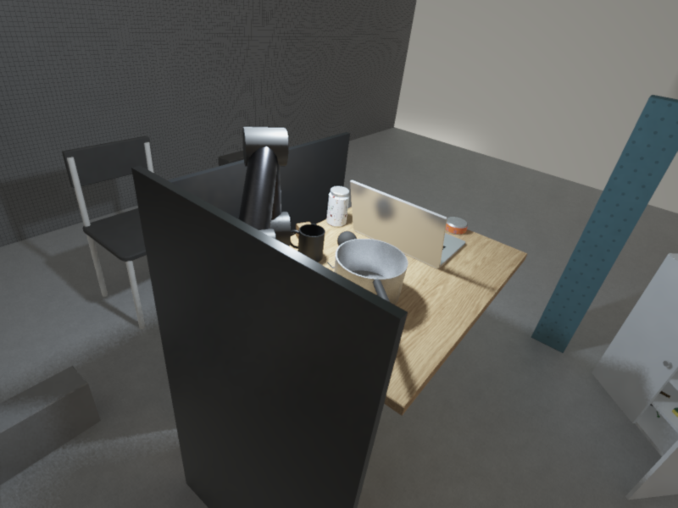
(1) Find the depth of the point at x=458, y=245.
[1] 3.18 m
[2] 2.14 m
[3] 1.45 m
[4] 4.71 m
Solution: [3] 1.45 m
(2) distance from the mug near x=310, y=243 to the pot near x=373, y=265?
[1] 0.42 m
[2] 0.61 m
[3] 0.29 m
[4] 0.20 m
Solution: [4] 0.20 m
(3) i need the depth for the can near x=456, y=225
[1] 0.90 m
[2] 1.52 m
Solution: [2] 1.52 m
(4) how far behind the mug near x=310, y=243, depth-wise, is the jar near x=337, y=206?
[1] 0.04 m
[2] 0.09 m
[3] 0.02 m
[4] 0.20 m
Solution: [4] 0.20 m
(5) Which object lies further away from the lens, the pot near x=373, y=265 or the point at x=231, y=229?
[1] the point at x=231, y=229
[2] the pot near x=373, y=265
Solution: [2] the pot near x=373, y=265
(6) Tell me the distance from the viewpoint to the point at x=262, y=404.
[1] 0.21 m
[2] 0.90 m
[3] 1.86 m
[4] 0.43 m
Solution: [2] 0.90 m
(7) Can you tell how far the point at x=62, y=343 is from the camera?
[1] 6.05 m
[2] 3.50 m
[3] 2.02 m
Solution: [3] 2.02 m
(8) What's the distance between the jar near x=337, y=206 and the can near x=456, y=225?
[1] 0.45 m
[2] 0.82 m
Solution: [1] 0.45 m
